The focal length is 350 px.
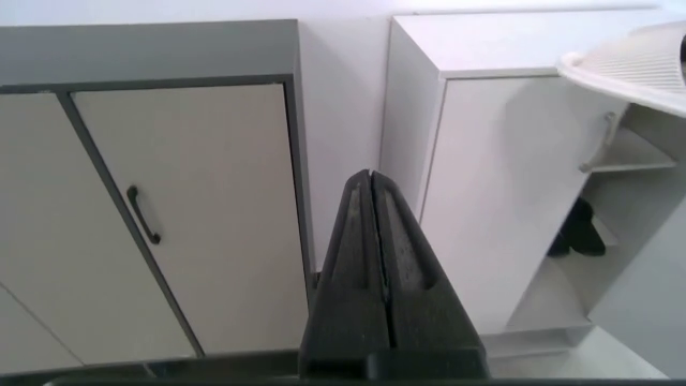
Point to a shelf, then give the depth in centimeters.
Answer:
[632, 156], 59.5 centimeters

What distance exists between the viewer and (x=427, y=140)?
1.440ft

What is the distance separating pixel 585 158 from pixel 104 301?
0.785 m

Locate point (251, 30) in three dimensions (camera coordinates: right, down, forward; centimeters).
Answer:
(-12.7, -24.3, 51.1)

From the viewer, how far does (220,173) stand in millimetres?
439

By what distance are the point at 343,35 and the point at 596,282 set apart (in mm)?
766

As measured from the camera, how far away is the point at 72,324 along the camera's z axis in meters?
0.647

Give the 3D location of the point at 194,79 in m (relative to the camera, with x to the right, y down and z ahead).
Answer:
(-0.150, -0.123, 0.365)

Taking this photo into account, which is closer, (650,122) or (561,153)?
(561,153)

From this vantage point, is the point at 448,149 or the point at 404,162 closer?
the point at 448,149

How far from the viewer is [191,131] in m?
0.400

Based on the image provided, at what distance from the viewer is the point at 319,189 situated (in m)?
0.821

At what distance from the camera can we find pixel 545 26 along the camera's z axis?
0.533 m

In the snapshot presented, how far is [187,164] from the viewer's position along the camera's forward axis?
42.8cm

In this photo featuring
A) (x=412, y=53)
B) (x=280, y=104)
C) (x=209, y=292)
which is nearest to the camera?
(x=280, y=104)

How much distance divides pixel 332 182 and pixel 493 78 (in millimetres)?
476

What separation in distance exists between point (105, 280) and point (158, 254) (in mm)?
117

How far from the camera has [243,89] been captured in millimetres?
372

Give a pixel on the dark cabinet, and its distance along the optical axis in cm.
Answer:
(150, 54), 43.0 cm
